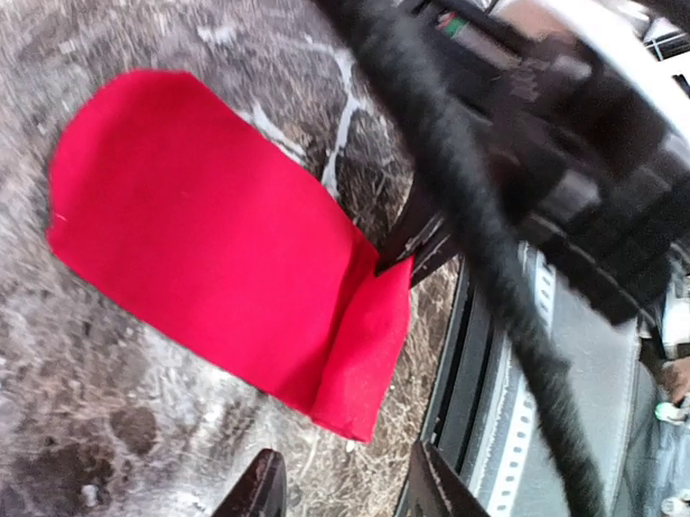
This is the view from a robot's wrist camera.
From the camera's point of view, is the point at <215, 25> or the point at <635, 436> farther away?
the point at <635, 436>
Figure out the depth difference between the point at <83, 291> and the closer point at <587, 115>
I need it in inches.
1.9 in
The point at <278, 237> — depth? I need it in inches.
5.6 in
How far from the camera would you say the point at <160, 284> is? I need it in inches.
4.5 in
Please report the distance between the lens and the point at <623, 364>. I need it in inches.
17.3 in
